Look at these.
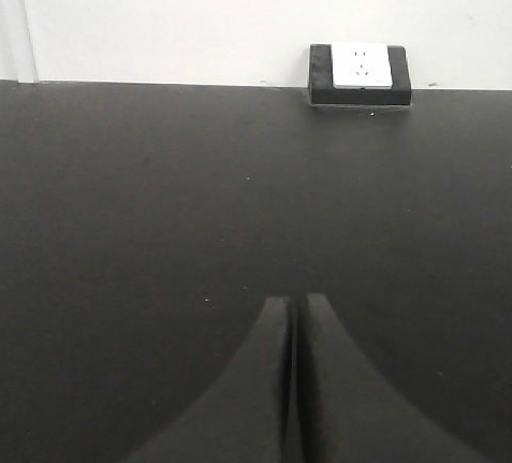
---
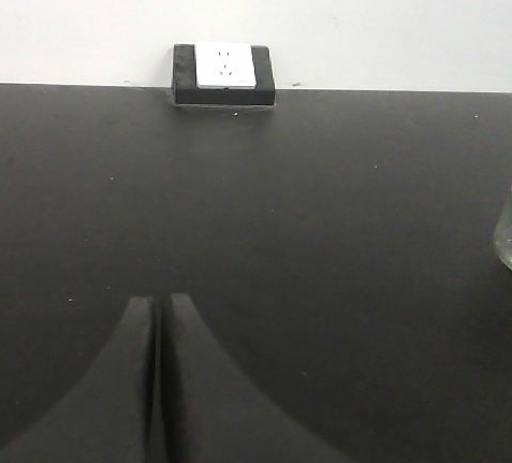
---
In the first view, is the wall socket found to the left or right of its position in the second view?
Right.
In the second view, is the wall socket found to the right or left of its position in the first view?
Left.
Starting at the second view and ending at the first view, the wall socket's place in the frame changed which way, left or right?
Right.
